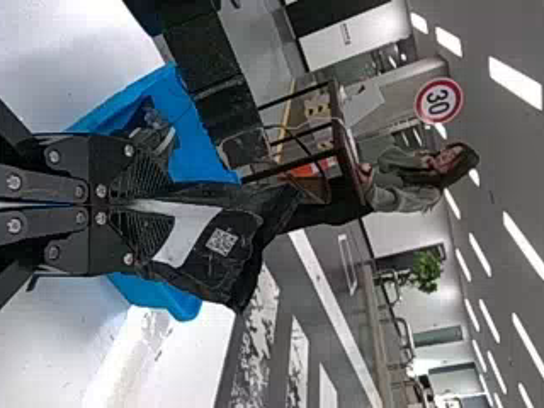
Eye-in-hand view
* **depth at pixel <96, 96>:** 19.0 inches
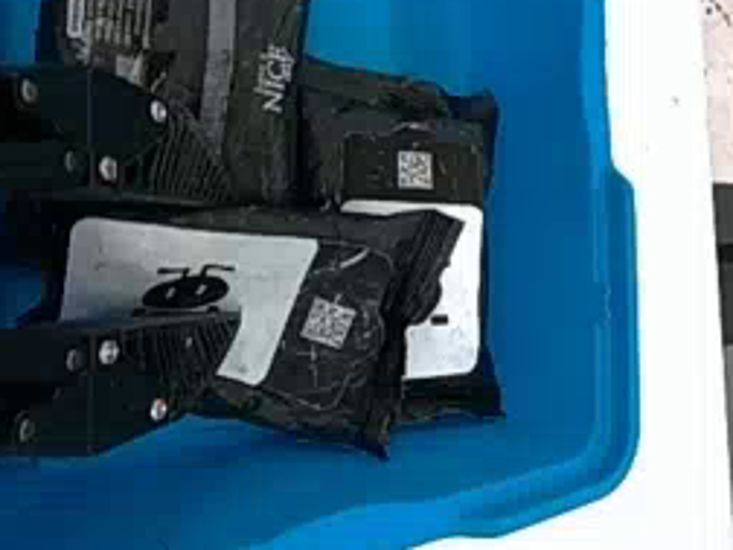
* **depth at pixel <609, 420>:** 9.1 inches
